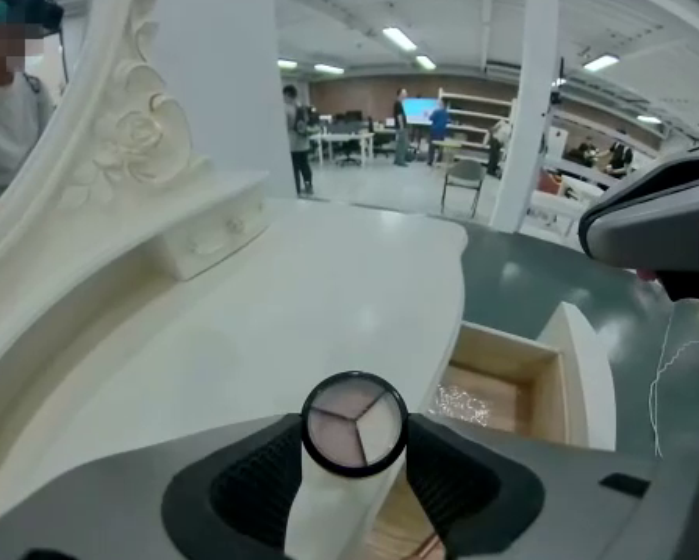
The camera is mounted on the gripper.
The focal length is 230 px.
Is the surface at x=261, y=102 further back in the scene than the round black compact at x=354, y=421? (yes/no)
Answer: Yes.
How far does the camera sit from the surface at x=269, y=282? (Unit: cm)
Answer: 26.2 centimetres.
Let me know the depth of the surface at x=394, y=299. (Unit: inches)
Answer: 9.0 inches.
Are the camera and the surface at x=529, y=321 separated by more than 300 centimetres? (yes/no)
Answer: No.
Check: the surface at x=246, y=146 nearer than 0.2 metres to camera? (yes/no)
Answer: No.
